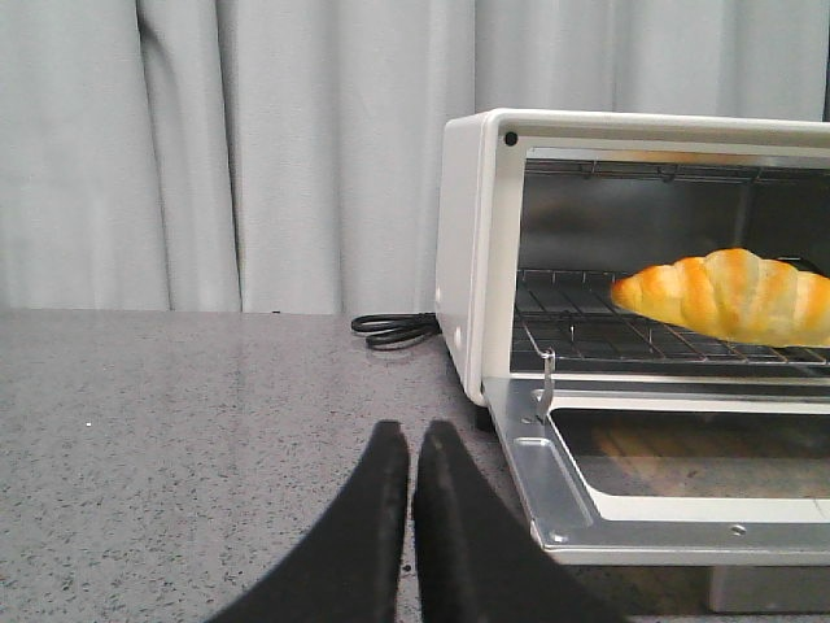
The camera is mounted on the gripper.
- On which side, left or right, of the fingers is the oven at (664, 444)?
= right
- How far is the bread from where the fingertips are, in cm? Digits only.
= 30.8
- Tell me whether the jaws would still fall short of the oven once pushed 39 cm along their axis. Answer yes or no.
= no
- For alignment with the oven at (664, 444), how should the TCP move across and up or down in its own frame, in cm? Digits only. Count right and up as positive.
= [16.3, -16.8]
